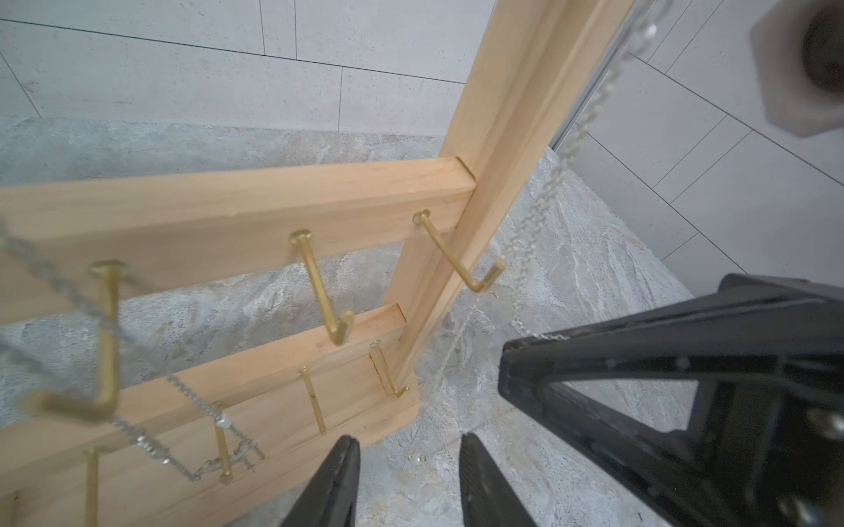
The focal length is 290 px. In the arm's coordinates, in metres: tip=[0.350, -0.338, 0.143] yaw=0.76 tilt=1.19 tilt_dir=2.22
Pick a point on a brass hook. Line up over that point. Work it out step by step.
Brass hook: pixel (423, 216)
Spot straight below the gripper: (358, 494)
Offset right in the picture ~ -0.007 m (measured in the arm's xy plane; from this camera angle, the point appears right of the landing spot)
Offset up in the picture ~ 0.054 m
Picture right, in the arm's axes = (cos(yaw), sin(yaw)) = (cos(0.76), sin(0.76)) = (0.725, 0.689)
Picture up, in the arm's axes = (-sin(yaw), cos(yaw)) = (-0.689, 0.725)
Move = offset right * picture right + offset up * picture up = -0.007 * (0.725, 0.689) + 0.054 * (-0.689, 0.725) = (-0.042, 0.034) m
New position = tip + move = (0.350, -0.338) + (-0.042, 0.034) = (0.308, -0.304) m
Length of the move = sqrt((-0.042)**2 + 0.034**2) = 0.054 m
Already lined up (within 0.02 m)? 0.054 >= 0.02, so no
